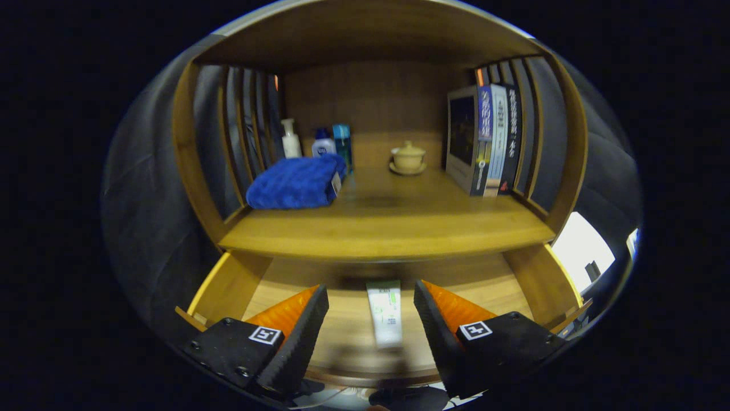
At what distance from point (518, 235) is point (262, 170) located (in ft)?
1.667

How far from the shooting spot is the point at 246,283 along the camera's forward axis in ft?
0.860

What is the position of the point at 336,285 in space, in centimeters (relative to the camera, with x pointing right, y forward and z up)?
(-6.1, 30.9, -15.0)

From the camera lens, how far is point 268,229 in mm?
263

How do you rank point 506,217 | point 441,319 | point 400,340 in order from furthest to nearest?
point 506,217 → point 400,340 → point 441,319

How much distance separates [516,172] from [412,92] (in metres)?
0.345

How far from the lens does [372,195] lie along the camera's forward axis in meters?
0.351

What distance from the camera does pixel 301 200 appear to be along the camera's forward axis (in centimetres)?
29.3

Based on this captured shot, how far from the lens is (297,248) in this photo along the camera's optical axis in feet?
0.737

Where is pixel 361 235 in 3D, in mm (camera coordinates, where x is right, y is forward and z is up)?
(-12, 244, -34)

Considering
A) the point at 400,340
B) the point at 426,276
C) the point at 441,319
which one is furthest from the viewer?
the point at 426,276

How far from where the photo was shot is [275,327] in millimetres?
73

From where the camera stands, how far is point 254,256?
11.92 inches

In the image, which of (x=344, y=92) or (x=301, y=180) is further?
(x=344, y=92)

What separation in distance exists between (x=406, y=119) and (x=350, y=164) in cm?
21.1

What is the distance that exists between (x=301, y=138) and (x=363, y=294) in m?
0.480

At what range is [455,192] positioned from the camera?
1.143 feet

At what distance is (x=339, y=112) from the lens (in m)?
0.429

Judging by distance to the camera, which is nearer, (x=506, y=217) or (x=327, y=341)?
(x=327, y=341)

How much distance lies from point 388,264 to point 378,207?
5.25 inches

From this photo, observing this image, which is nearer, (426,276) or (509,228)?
(509,228)

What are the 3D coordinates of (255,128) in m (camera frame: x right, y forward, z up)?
(-0.247, 0.305, 0.207)

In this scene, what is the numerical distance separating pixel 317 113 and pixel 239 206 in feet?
1.125
